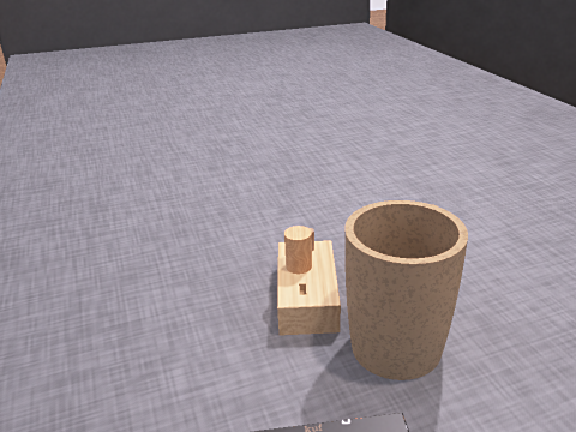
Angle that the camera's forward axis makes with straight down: 60 deg
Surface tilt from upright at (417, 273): 0 deg
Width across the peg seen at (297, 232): 0.019 meters
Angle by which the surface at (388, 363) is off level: 84 deg
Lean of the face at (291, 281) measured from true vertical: 90 deg
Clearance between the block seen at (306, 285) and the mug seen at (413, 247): 0.007 meters
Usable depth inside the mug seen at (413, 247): 0.085 meters
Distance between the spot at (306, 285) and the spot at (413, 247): 0.079 meters
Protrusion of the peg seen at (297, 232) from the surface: 0.029 meters
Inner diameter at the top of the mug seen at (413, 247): 0.061 meters
